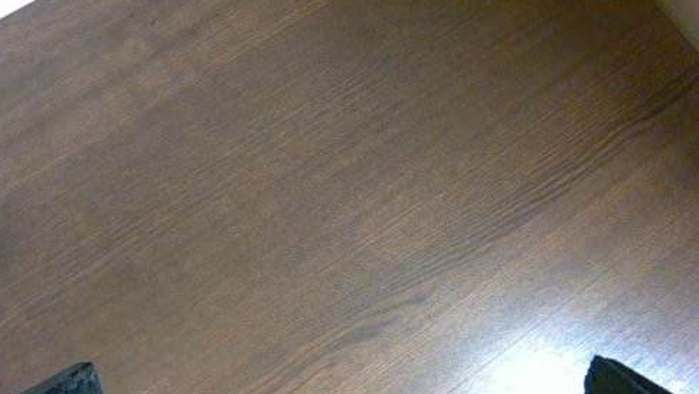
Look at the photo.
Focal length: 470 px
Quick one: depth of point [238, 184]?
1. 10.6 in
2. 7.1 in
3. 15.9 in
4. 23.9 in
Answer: 3. 15.9 in
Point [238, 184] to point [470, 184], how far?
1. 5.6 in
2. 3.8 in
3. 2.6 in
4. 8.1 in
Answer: 4. 8.1 in
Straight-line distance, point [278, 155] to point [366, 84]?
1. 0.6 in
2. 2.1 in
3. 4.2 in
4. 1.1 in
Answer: 3. 4.2 in
